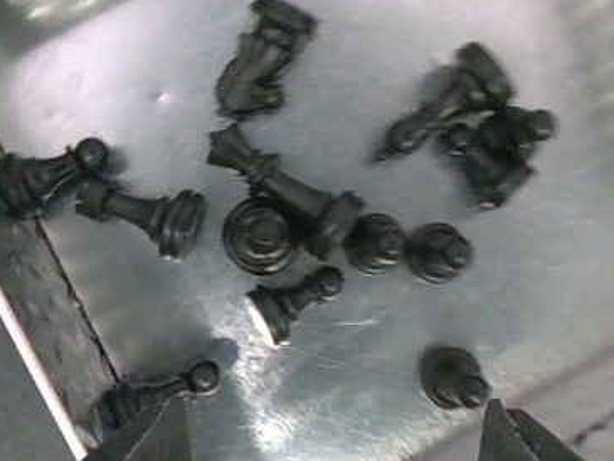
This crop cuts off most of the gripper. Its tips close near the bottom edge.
Counting only the direction the gripper points, the black chessman @ (x=325, y=217) is ahead of the jaw tips by 6.9 cm.
Measured sideways from the fingers, the position of the black chessman @ (x=325, y=217) is 0.3 cm left.
Measured in the wrist cam image, the black chessman @ (x=325, y=217)'s vertical distance from the end effector's aim line is 0.3 cm up.
